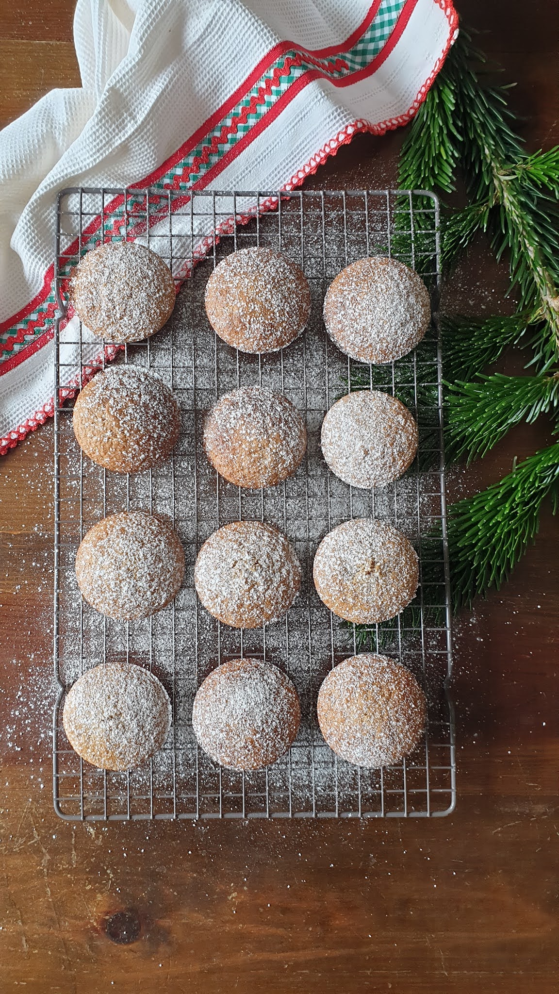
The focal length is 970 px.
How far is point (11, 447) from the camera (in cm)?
64.7
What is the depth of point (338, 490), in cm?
64.5
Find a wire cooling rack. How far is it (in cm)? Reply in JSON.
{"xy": [282, 507], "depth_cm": 64.3}
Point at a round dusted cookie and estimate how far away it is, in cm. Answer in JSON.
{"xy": [371, 711], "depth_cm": 59.3}
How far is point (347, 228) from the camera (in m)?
0.65
